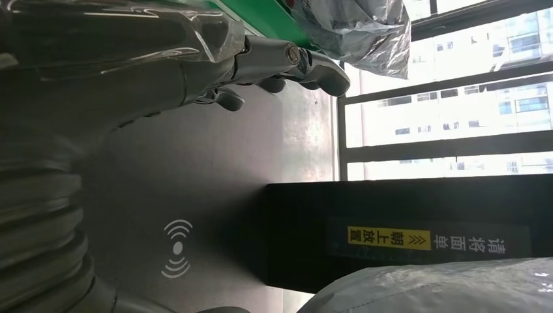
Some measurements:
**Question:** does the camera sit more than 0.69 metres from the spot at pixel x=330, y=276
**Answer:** No.

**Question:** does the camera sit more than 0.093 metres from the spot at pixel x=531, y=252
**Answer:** Yes.

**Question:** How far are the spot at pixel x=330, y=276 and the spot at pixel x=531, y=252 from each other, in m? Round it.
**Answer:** Approximately 0.17 metres.

